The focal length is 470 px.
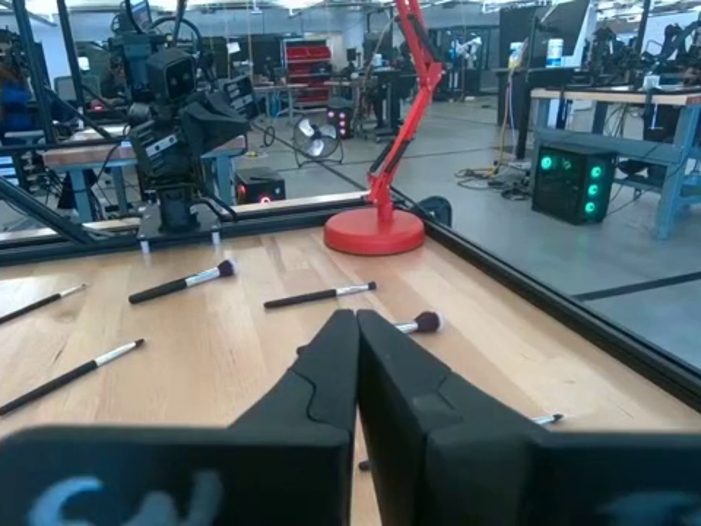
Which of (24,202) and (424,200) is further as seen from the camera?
(424,200)

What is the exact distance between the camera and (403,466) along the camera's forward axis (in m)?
0.068

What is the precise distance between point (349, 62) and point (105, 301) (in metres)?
4.382

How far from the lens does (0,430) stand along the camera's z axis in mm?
349

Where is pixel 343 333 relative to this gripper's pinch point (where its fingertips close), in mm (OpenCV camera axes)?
(-1, -5, -15)

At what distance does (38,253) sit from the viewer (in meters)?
0.701

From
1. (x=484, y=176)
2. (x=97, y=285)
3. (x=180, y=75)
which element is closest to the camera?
(x=180, y=75)

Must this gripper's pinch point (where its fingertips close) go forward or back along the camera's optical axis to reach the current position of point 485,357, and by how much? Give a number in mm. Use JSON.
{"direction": "forward", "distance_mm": 337}

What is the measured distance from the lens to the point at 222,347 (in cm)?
46.4

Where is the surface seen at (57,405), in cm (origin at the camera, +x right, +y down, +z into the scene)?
(-24.8, 12.1, 37.8)

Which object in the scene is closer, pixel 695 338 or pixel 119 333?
pixel 119 333

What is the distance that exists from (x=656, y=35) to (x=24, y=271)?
3.870 metres

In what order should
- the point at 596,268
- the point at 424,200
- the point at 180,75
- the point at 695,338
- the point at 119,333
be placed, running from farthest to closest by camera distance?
the point at 596,268
the point at 695,338
the point at 424,200
the point at 180,75
the point at 119,333

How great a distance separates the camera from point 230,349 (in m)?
0.459

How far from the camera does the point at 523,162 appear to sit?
4.436 meters

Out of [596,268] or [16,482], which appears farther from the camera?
[596,268]

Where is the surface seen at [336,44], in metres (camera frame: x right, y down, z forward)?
(-0.136, -2.035, 4.438)

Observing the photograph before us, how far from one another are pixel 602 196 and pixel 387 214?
11.048ft

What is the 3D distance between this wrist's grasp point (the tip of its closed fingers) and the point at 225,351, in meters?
0.376

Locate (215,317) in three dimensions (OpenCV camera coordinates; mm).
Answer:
(-151, 61, 521)

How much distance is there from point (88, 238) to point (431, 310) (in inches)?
21.54

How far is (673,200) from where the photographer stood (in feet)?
11.412

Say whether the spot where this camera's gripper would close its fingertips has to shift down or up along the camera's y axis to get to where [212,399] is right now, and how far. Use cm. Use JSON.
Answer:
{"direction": "down", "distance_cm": 9.5}

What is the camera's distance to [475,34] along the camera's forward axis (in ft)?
15.902

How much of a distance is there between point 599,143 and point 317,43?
250.3cm

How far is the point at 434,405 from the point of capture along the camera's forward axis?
67 mm

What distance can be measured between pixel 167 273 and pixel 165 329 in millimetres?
165
